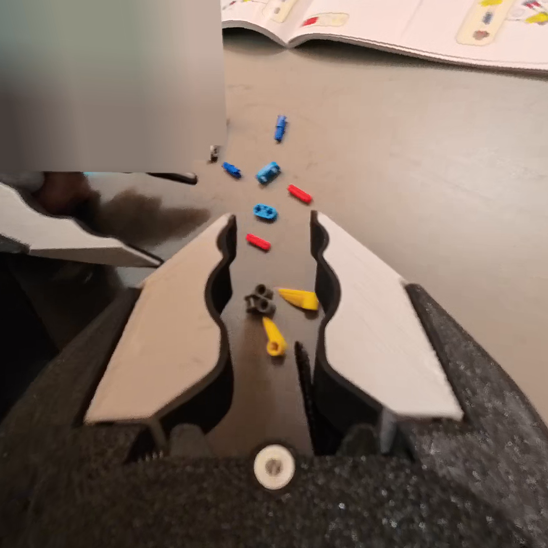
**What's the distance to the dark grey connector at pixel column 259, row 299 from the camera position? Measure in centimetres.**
17.5

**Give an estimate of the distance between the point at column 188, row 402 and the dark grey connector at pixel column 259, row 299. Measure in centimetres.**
10.8

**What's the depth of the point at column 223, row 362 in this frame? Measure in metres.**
0.074

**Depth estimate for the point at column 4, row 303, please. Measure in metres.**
0.260

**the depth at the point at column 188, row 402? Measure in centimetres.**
6.8

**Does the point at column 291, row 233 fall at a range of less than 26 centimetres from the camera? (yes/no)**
Yes.

